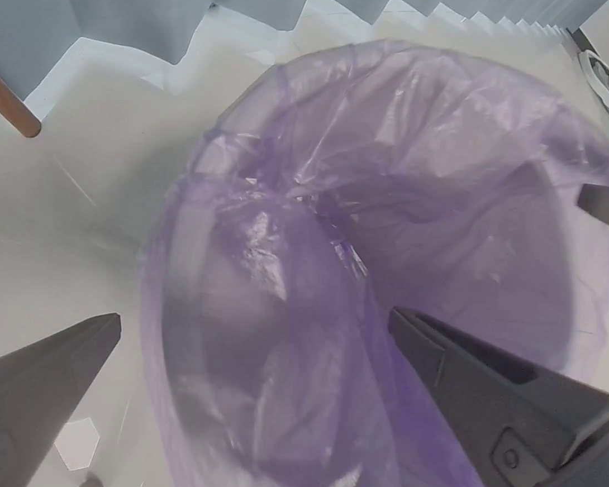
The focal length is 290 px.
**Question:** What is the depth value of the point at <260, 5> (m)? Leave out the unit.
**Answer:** 0.302

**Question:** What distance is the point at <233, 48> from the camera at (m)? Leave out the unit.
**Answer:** 0.352

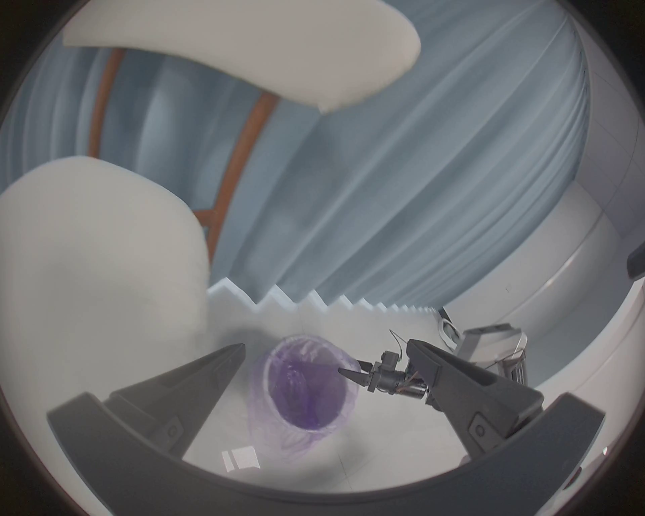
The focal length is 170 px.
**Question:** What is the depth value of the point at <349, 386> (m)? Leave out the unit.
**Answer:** 0.378

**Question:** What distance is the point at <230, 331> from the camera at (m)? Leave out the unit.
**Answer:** 0.519

